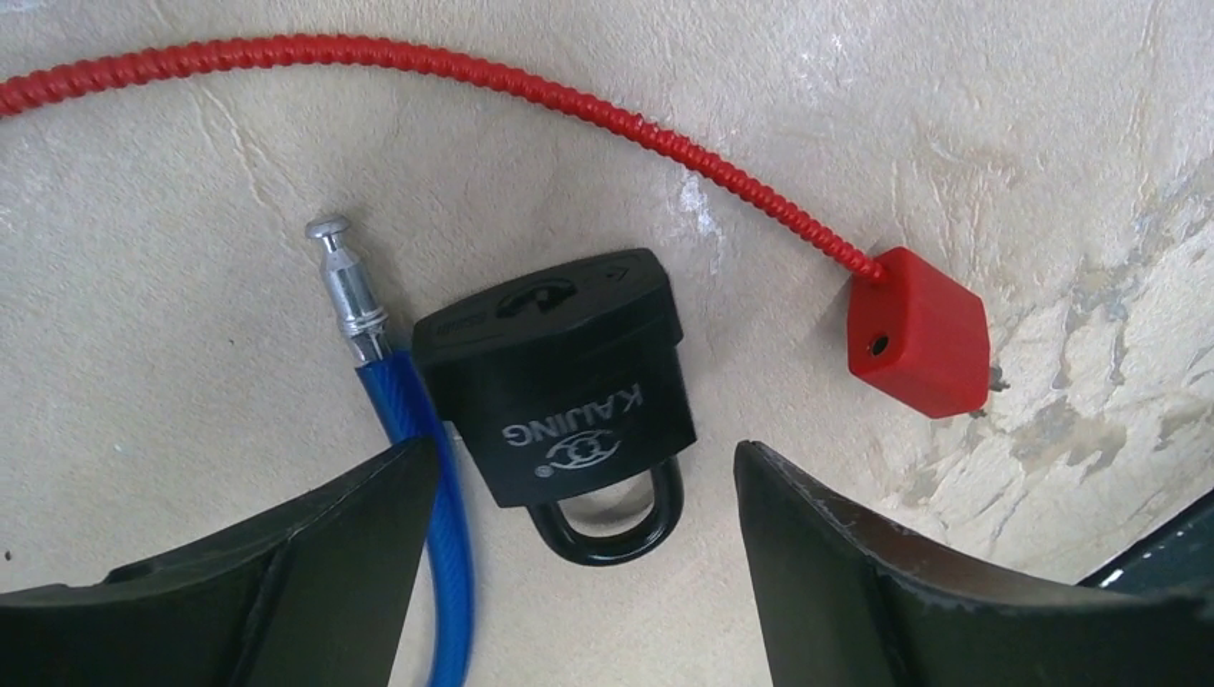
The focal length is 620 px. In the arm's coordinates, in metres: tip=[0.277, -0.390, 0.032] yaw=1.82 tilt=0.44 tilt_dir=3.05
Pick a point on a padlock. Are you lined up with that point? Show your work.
Padlock: pixel (556, 379)
Going straight down, the gripper lands at: (583, 449)
Error right in the picture ≈ -0.006 m
Error up in the picture ≈ 0.025 m
Picture right, in the arm's axes = (cos(yaw), sin(yaw)) = (cos(1.82), sin(1.82)) = (-0.247, 0.969)
Picture up, in the arm's axes = (-sin(yaw), cos(yaw)) = (-0.969, -0.247)
Move = error right · picture right + error up · picture up = -0.006 · (-0.247, 0.969) + 0.025 · (-0.969, -0.247) = (-0.023, -0.012) m
Target = tip + move = (0.277, -0.390) + (-0.023, -0.012) = (0.254, -0.402) m
Distance to move = √((-0.023)² + (-0.012)²) = 0.026 m
Lined up (within 0.02 m)? 0.026 ≥ 0.02, so no
